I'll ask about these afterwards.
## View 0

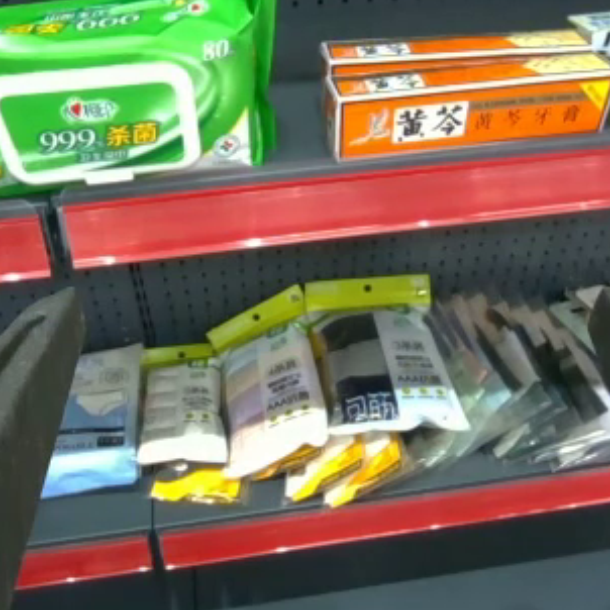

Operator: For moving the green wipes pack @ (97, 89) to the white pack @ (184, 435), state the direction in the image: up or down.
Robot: down
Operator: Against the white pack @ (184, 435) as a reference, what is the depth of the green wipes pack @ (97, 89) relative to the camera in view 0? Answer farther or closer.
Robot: closer
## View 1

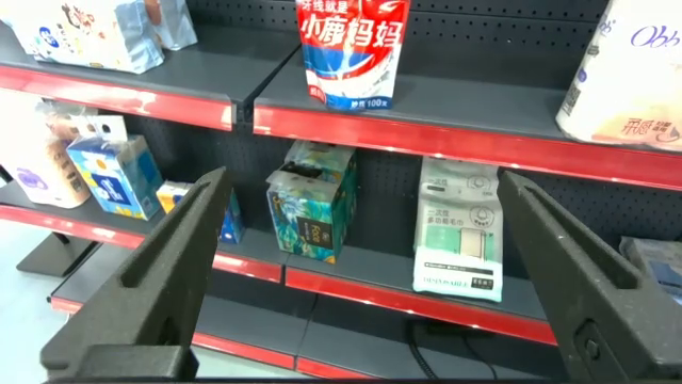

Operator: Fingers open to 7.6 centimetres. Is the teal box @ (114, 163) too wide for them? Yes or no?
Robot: Yes
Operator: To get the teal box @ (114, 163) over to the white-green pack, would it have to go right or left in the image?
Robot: right
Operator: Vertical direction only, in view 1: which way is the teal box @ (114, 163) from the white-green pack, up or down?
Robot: up
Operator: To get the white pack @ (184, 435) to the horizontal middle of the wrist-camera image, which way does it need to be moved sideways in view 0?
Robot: right
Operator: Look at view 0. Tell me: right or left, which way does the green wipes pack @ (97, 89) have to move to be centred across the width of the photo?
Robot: right
